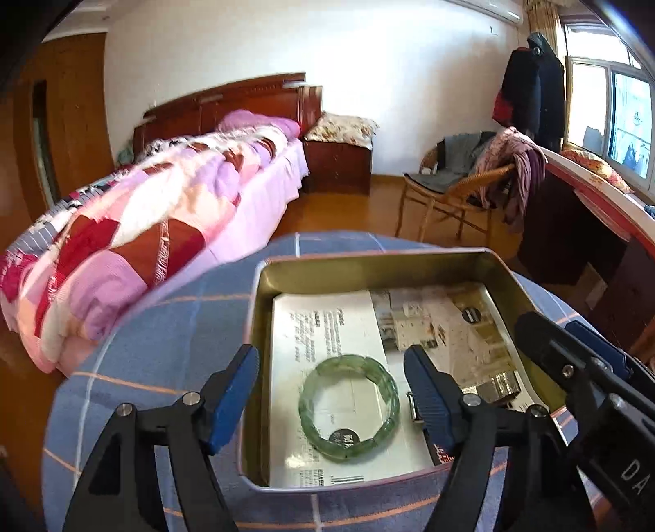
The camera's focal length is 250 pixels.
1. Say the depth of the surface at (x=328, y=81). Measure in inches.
65
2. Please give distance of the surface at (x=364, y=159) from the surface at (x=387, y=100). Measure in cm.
66
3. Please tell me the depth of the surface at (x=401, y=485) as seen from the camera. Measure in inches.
4
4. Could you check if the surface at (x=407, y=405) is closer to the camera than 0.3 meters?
Yes.
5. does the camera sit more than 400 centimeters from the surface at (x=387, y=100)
No.
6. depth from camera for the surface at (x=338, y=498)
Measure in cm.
10
